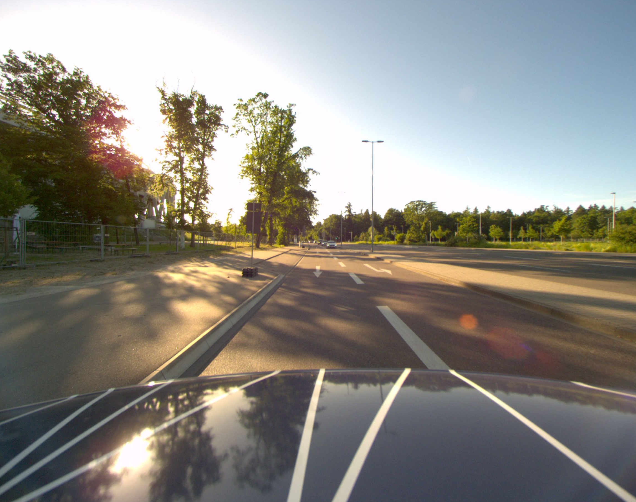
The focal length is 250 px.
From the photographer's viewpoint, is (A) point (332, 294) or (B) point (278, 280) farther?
(B) point (278, 280)

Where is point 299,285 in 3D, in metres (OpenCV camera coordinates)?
(-0.68, 1.31, 9.59)

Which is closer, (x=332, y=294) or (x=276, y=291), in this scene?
(x=332, y=294)

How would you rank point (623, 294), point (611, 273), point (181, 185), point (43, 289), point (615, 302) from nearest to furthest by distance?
1. point (615, 302)
2. point (623, 294)
3. point (43, 289)
4. point (611, 273)
5. point (181, 185)

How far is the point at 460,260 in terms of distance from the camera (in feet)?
56.2

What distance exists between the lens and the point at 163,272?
11.6 m

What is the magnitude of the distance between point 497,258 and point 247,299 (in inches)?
739

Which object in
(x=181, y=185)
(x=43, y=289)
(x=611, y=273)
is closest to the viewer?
(x=43, y=289)

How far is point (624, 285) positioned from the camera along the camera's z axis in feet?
25.8

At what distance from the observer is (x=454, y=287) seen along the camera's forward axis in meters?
8.11

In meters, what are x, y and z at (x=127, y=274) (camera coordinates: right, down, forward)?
(-7.96, 0.96, 10.78)

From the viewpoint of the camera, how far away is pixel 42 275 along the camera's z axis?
9763mm

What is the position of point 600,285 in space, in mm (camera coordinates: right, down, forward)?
(9185, 1099, 8060)

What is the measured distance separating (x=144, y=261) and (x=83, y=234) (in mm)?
15372

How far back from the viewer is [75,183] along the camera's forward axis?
77.0ft

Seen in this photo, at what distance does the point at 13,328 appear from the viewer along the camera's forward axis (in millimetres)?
4463

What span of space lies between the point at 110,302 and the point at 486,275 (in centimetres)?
1213

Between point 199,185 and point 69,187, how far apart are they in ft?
37.4

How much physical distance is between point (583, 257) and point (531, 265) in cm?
863

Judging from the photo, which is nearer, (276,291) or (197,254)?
(276,291)

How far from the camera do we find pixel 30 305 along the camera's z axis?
5876mm

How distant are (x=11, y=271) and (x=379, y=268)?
15.7 metres

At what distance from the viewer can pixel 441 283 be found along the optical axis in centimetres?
887
